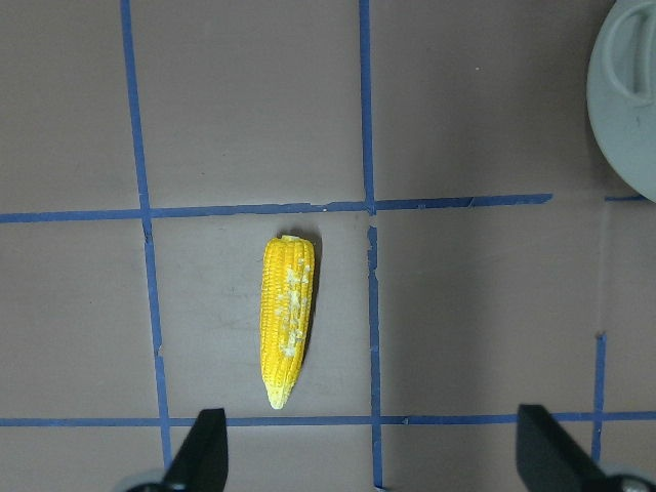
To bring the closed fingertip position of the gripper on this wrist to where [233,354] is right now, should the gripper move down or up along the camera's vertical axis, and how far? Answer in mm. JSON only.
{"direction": "down", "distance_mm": 59}

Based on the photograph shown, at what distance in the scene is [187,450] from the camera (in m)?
0.121

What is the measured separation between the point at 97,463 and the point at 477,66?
60.0 cm

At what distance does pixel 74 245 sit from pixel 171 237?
4.22 inches

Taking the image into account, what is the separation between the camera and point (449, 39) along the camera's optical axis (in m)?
0.458

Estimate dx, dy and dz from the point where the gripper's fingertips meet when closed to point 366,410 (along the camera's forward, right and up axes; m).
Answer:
(0.364, 0.027, -0.122)

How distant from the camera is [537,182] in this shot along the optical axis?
1.563ft

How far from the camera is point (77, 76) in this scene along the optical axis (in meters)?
0.481

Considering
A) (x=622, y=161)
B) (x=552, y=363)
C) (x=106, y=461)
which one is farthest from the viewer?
(x=106, y=461)

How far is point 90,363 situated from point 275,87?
0.363m

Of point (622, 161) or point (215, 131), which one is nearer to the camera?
point (622, 161)

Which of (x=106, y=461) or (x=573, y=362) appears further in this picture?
(x=106, y=461)

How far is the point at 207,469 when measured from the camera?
125 millimetres

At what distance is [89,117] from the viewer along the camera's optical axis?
48.7 cm

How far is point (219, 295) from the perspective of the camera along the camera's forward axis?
1.677ft

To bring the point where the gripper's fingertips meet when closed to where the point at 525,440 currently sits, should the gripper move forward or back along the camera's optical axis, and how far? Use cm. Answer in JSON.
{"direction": "back", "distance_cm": 2.2}

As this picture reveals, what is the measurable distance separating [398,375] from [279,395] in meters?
0.129

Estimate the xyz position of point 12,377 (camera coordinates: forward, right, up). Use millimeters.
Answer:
(537, -361, -147)

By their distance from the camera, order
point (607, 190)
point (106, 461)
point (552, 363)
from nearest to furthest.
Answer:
point (607, 190), point (552, 363), point (106, 461)

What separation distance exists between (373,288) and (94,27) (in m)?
0.385

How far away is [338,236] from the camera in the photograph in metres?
0.495

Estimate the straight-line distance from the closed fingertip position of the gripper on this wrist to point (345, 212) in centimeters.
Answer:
34.3

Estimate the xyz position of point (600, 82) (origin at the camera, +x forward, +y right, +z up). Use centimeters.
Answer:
(40.3, 22.9, 14.1)

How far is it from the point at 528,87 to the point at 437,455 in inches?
15.72

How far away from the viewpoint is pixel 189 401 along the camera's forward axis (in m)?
0.532

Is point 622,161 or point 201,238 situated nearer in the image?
point 622,161

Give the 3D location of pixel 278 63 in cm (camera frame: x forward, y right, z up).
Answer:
(46.9, -5.2, 18.3)
